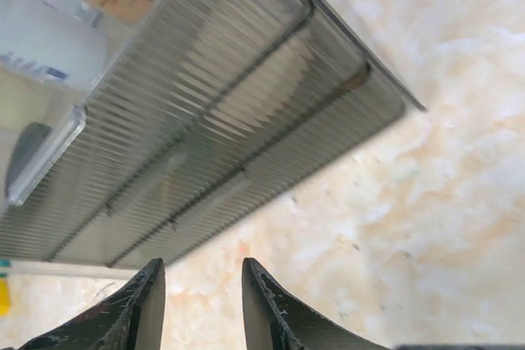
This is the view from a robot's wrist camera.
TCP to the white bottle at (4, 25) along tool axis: 135 mm.
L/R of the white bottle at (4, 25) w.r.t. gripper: Left.
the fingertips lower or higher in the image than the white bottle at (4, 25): Lower.
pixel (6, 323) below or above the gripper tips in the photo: Below.
